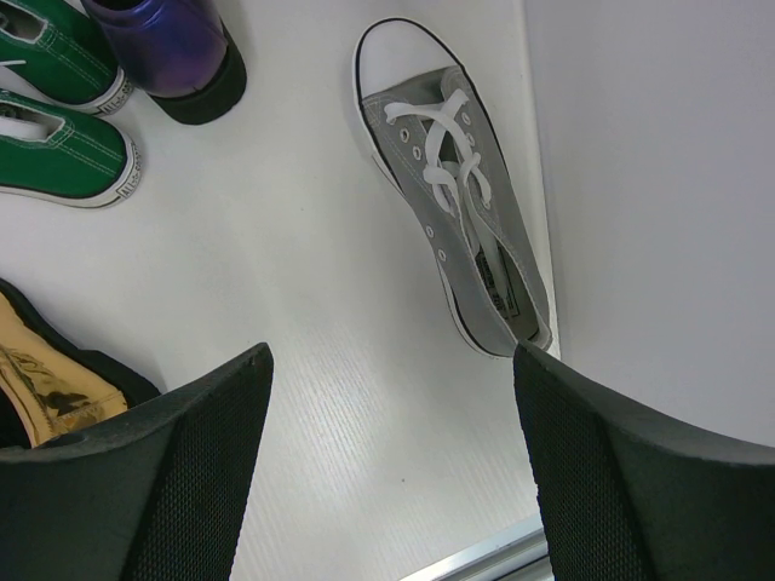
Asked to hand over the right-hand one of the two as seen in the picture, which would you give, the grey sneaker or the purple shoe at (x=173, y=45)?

The grey sneaker

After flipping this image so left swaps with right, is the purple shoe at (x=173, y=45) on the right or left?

Right

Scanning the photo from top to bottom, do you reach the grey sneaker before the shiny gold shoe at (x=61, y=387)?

Yes

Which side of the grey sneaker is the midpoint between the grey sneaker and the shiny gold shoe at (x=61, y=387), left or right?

Left

